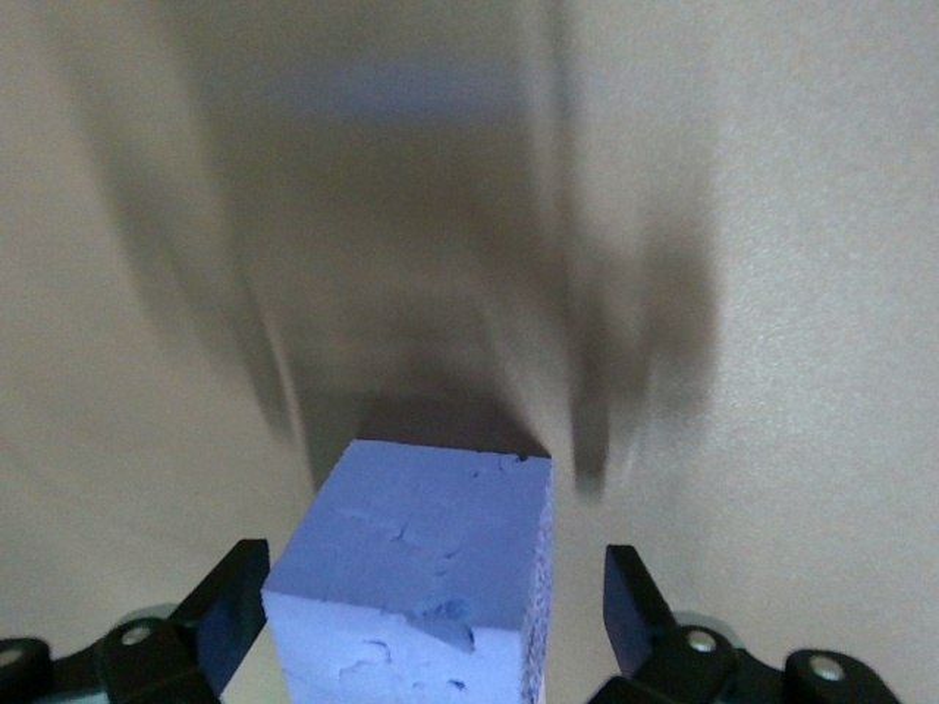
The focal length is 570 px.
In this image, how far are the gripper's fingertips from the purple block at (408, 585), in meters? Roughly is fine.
~0.04 m
